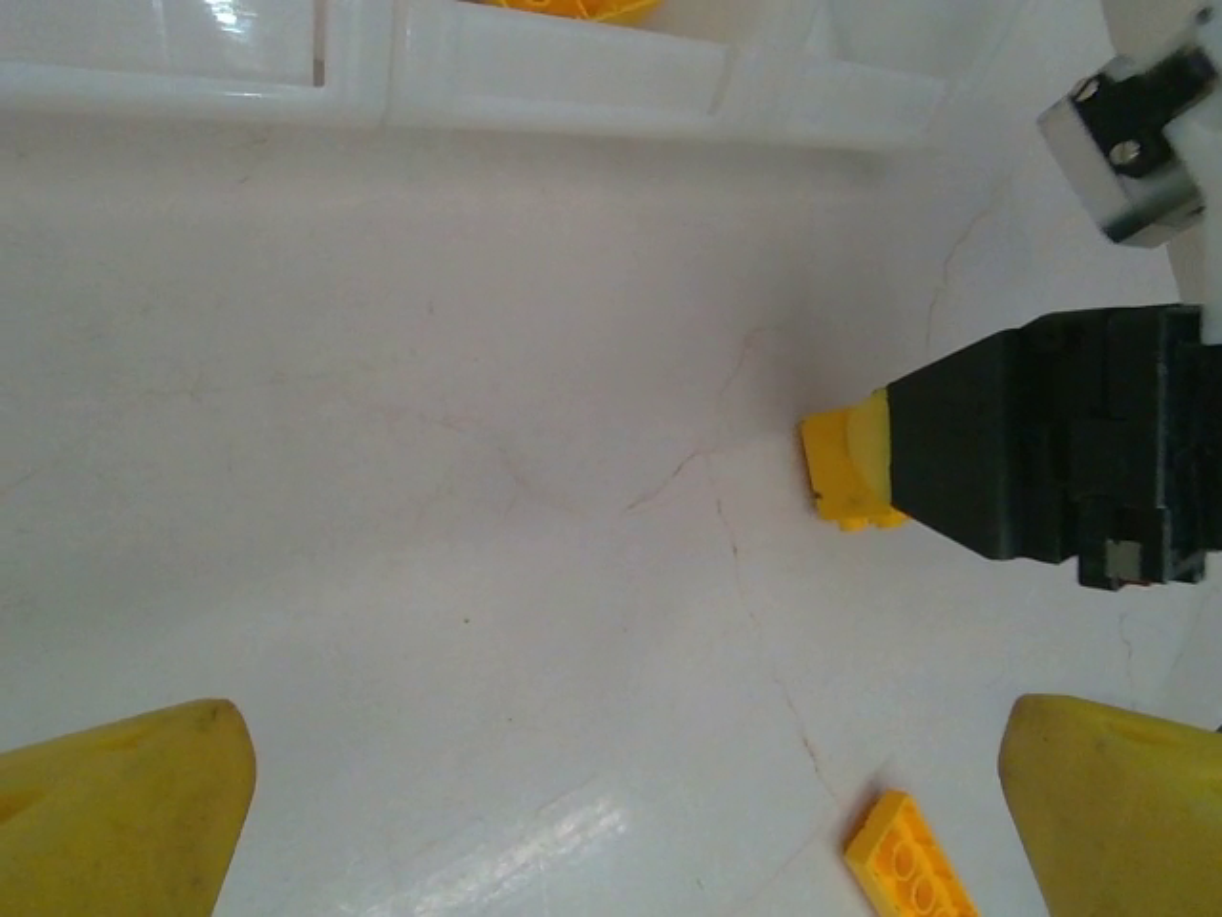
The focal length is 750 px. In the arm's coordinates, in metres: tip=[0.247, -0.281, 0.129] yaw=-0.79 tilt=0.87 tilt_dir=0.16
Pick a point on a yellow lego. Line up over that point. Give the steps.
Yellow lego: at (898, 860)
Spot straight below the gripper: (366, 685)
Offset right in the picture ≈ 0.189 m
Offset up in the picture ≈ -0.069 m
Picture right, in the arm's axes = (cos(yaw), sin(yaw)) = (cos(-0.79), sin(-0.79)) = (0.704, -0.710)
Picture up, in the arm's axes = (-sin(yaw), cos(yaw)) = (0.710, 0.704)
Move = offset right × picture right + offset up × picture up = 0.189 × (0.704, -0.710) + (-0.069) × (0.710, 0.704) = (0.084, -0.183) m
Goal = tip + move = (0.247, -0.281) + (0.084, -0.183) = (0.331, -0.464) m
Distance to move = √(0.084² + (-0.183)²) = 0.201 m
Lined up before moving (within 0.02 m)? 0.201 ≥ 0.02, so no
